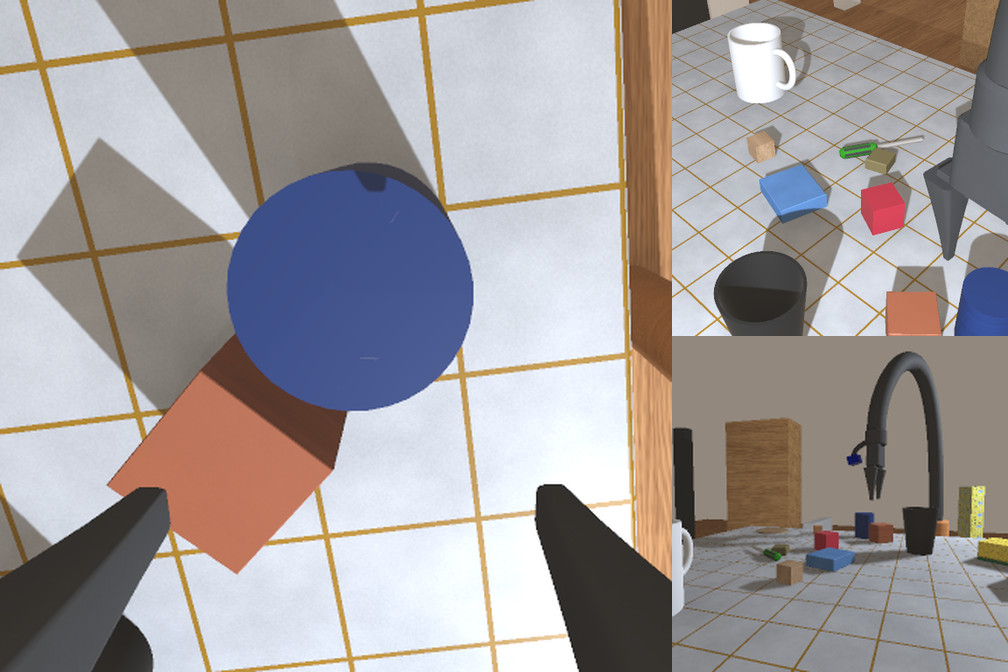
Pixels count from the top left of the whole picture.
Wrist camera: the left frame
1. Order the point at (130, 227) and the cylinder at (352, 287) by distance to the camera: which is closest? Reply in plain English.
Closer: the cylinder at (352, 287)
2. Order the point at (377, 532) and the cube at (234, 457) by distance to the camera: which is closest? Reply in plain English.
Closer: the cube at (234, 457)
3. what is distance of the point at (202, 460) to the camera
Give it in cm. Round it. Reply in plain English.
17 cm.
4. The point at (130, 227) to the cylinder at (352, 287), how far? Give it in cm. Round it. Reply in plain English.
Around 10 cm, point to point.
5. In the actual world, the point at (377, 532) is how far from the cube at (234, 457)? Give it in cm. Round it. Reply in plain English.
About 8 cm, straight-line.
